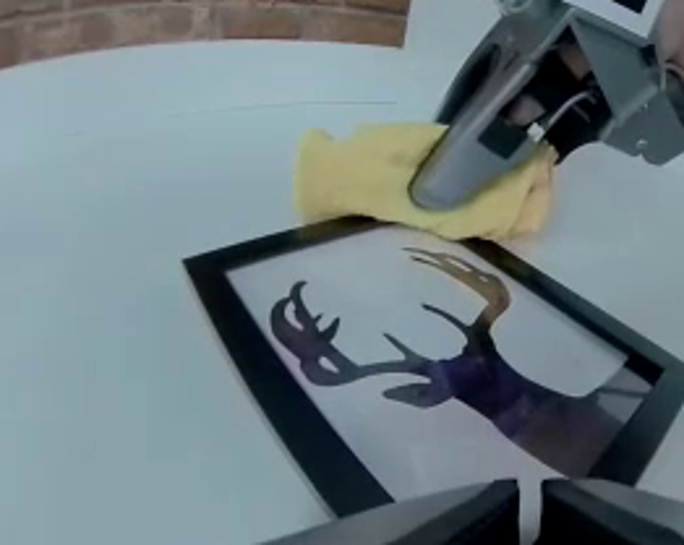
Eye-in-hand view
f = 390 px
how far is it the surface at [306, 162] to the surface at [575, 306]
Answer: about 16.3 cm
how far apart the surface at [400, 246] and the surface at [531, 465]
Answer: about 14.1 cm
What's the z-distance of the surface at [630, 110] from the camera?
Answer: about 12.7 cm
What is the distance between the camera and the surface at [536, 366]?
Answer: about 14.1 cm
